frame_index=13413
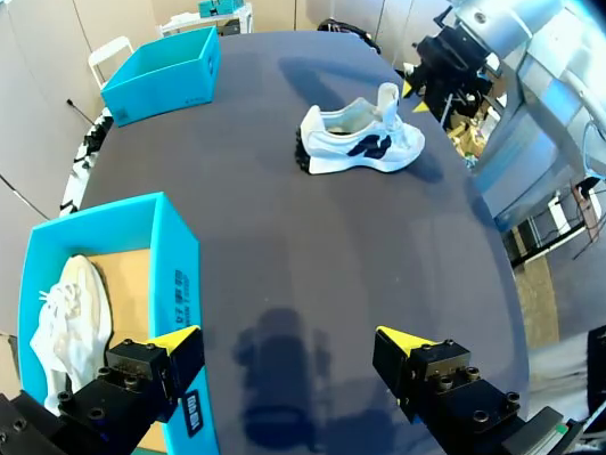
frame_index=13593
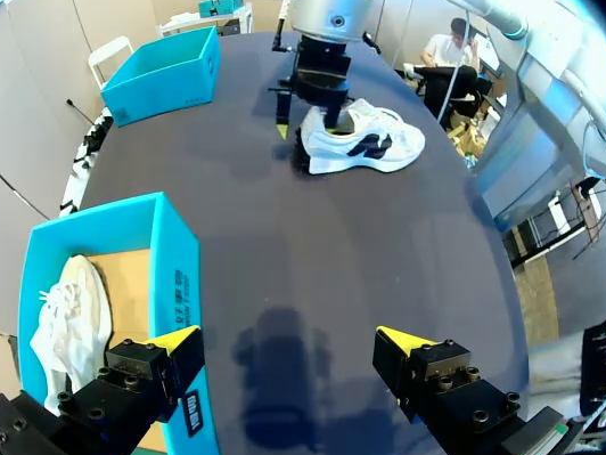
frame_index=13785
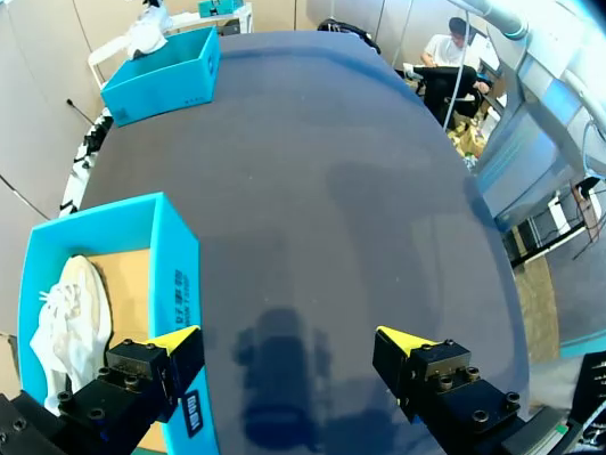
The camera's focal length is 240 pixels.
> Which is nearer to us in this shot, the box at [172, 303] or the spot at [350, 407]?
box at [172, 303]
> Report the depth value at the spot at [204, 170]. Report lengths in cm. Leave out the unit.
44
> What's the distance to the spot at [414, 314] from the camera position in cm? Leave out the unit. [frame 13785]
34
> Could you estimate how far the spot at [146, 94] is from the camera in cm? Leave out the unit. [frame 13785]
46
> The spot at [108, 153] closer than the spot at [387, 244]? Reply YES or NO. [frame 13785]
NO
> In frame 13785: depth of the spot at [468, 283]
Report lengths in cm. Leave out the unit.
38
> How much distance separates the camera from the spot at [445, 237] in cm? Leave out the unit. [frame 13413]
42
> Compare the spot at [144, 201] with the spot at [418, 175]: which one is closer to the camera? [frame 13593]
spot at [144, 201]
